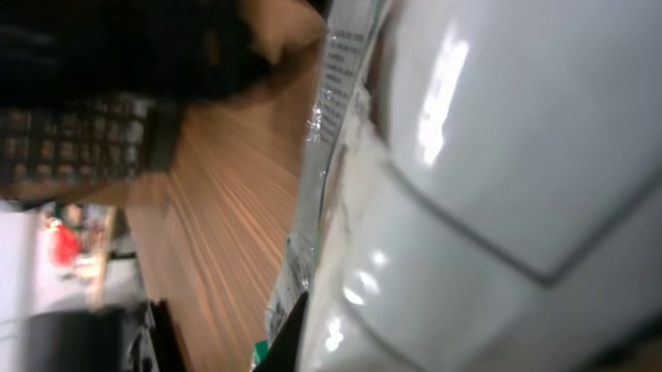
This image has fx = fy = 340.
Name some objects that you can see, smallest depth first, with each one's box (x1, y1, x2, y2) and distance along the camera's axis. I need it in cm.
1. black mesh basket: [0, 97, 162, 185], 39.4 cm
2. red object: [54, 224, 81, 266], 194.7 cm

